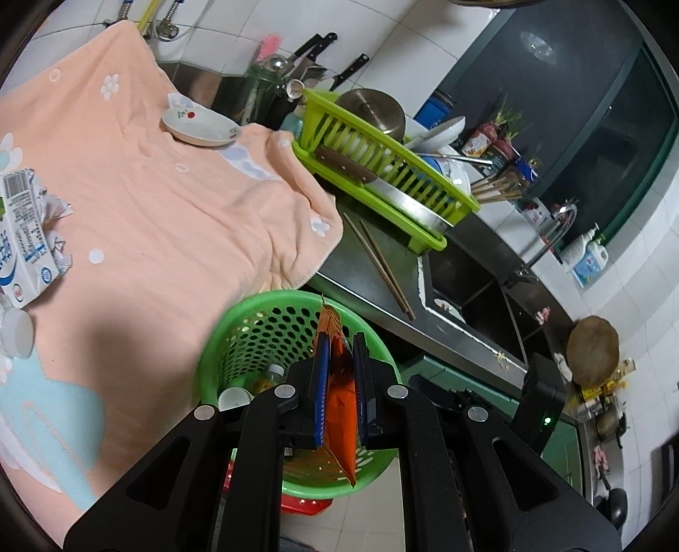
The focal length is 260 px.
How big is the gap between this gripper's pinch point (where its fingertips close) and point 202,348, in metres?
0.163

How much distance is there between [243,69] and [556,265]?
128.3cm

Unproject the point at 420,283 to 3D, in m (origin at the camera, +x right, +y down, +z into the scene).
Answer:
(0.156, 0.017, 0.500)

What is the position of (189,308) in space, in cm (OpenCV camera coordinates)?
(-14.8, 3.3, 22.3)

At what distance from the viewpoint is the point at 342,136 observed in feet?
1.447

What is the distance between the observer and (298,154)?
46.5 centimetres

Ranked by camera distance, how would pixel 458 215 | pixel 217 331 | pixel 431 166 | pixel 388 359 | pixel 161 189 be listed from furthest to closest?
pixel 458 215
pixel 431 166
pixel 388 359
pixel 161 189
pixel 217 331

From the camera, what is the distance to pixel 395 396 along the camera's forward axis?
0.075 meters

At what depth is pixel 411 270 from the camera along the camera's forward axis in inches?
20.29

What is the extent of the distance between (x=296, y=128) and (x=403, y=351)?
52.3 centimetres

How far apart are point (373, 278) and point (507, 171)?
678mm

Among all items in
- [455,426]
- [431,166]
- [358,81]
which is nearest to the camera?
[455,426]

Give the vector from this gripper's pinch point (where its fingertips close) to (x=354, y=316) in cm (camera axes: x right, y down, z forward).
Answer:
(1.9, 2.8, 25.6)

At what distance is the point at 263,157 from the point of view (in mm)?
495

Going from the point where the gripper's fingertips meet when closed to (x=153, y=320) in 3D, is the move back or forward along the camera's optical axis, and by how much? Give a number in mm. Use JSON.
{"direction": "forward", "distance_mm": 62}

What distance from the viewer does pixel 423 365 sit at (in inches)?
17.97

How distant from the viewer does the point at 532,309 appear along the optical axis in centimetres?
89.1

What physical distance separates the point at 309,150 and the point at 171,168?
0.869ft

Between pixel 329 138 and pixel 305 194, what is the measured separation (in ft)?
0.395

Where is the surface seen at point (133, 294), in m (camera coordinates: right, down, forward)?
(-0.200, 0.019, 0.193)

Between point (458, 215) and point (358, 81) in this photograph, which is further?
point (358, 81)

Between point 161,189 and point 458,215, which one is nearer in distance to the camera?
point 161,189

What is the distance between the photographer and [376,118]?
46.7 cm

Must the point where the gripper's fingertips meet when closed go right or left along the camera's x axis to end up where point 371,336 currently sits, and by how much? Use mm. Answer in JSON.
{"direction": "right", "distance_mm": 45}

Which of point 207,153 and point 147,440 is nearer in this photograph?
point 147,440

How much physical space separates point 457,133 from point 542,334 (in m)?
0.864

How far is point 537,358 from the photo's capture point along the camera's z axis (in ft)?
0.539
